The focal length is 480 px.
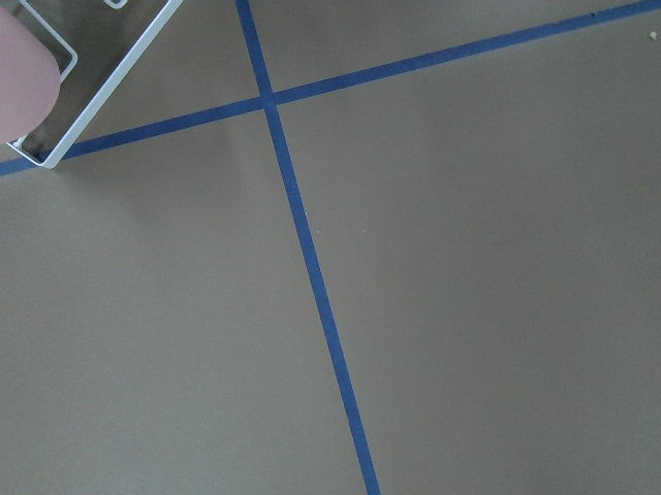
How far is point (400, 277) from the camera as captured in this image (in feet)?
1.230

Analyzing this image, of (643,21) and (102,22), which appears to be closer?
(102,22)

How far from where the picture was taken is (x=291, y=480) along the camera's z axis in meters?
0.371

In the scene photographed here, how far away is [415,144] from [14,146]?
298 mm

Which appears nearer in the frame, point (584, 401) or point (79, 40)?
point (79, 40)

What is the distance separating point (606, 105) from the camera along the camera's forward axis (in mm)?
381

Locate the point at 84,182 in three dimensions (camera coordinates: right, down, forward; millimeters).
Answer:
(-185, -51, 361)

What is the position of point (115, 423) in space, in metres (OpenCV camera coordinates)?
(-0.164, 0.132, 0.364)

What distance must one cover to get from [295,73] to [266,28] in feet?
0.133

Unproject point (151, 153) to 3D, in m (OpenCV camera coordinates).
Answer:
(-0.136, -0.074, 0.363)

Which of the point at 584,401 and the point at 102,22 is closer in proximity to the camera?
the point at 102,22

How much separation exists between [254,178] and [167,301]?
0.114 m

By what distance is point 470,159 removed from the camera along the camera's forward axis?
14.81 inches

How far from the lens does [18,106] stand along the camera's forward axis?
0.283 metres

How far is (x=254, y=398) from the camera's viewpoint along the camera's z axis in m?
0.369

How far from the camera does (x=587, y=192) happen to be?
381mm

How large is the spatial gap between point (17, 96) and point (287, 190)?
7.10 inches

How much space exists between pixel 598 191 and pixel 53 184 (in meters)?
0.421

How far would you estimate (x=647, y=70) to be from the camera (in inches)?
15.05

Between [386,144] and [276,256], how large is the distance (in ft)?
0.399

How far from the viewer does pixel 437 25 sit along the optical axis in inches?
14.70
